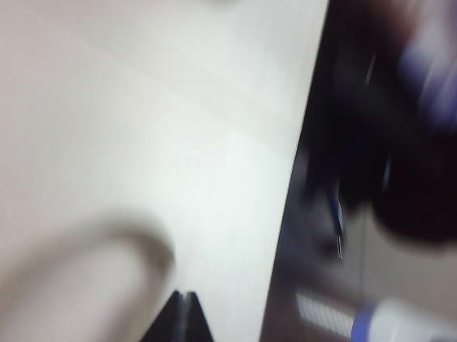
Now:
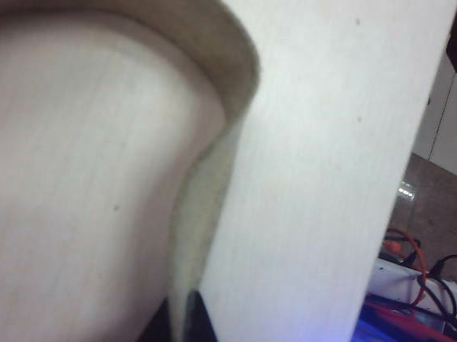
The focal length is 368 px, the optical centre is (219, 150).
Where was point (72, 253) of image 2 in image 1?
out of view
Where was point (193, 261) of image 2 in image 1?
out of view
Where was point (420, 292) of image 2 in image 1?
out of view
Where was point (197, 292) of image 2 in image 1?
on the gripper
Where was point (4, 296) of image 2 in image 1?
out of view
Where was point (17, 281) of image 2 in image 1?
out of view
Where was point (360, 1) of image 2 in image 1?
[230, 211]
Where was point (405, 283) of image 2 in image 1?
out of view
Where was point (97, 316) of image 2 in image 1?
out of view
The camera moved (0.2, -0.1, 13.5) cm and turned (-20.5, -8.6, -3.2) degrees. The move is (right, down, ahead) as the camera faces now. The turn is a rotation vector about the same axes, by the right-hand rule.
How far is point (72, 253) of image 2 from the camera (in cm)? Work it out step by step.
Same point in image 1: out of view, so can't triangulate
Depth ≈ 9.2 cm
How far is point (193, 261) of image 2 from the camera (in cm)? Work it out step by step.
Same point in image 1: out of view, so can't triangulate
Depth ≈ 9.7 cm
